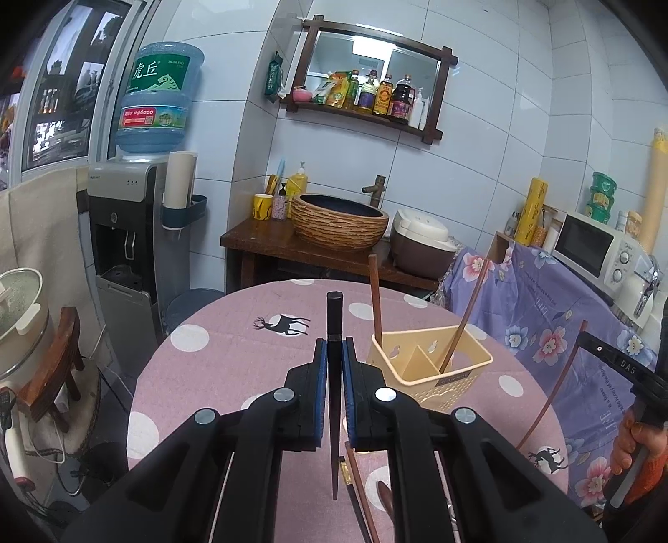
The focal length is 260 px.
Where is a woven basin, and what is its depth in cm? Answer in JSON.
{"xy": [335, 223], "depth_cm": 83.1}
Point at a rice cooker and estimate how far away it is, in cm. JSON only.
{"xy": [423, 249], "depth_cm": 79.7}
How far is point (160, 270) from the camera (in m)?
0.73
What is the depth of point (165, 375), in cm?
29.9
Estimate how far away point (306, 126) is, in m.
1.06
